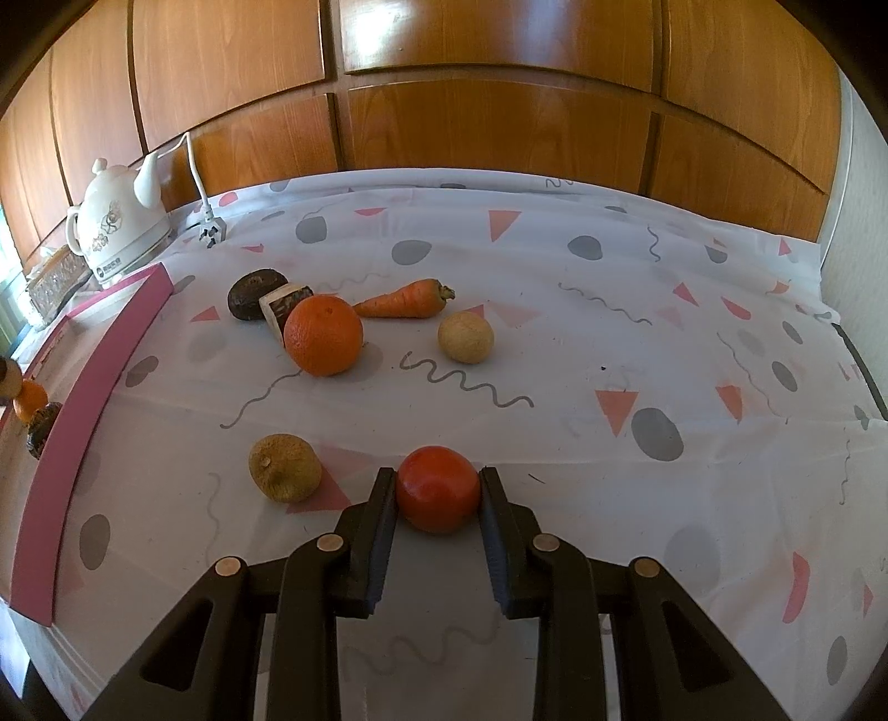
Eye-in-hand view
**Question:** In a swap of the pale round fruit located at x=284, y=466 and the carrot, is the carrot's trip across the image toward the left or right?
**Answer:** Left.

**Question:** If the carrot and the pale round fruit located at x=284, y=466 were packed in a box in reverse order from how the photo shows them, which side would the carrot be on, right or left?
**Answer:** Left.

**Question:** If this photo were rotated 90 degrees clockwise, would the red tomato located at x=439, y=486 be below or above the dark fruit located at x=257, y=284?
**Answer:** Below.

**Question:** To protect a centred gripper from the dark fruit located at x=257, y=284, on which side should a bumper pad go, left or right?
**Answer:** Left.

